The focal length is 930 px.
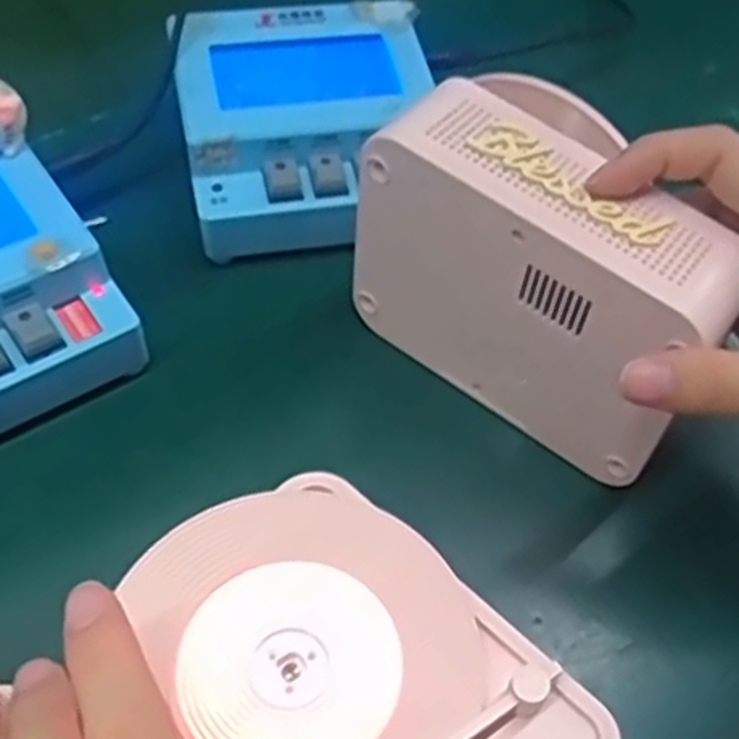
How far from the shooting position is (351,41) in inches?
15.71

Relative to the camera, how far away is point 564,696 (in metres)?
0.25

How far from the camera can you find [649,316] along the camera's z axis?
264 mm

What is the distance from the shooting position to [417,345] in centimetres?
35.4

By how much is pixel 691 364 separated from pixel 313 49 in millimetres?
224

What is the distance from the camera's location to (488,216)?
28.2 cm

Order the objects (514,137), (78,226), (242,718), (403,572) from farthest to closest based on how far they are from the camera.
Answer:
(78,226)
(514,137)
(403,572)
(242,718)

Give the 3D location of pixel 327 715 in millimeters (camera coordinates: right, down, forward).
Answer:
(-11, 91, 241)

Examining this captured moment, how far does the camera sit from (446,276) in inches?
12.35

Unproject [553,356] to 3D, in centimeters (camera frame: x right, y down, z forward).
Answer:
(6.1, -0.4, 30.5)

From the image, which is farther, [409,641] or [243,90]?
[243,90]

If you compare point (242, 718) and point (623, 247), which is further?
point (623, 247)

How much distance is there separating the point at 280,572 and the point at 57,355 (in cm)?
11.9

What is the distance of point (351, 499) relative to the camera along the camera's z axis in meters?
0.28

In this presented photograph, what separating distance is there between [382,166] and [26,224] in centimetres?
12.5

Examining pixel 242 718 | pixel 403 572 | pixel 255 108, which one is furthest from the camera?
pixel 255 108

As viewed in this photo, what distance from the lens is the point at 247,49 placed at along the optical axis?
1.291 ft

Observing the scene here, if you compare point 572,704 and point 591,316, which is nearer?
point 572,704

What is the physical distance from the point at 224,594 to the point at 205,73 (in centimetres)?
21.7

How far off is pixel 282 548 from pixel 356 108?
0.19 m

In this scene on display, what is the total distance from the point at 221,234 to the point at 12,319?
0.08m

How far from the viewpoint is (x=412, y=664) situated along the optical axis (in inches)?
9.84

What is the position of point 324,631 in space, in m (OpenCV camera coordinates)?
(-0.012, 0.072, 0.253)
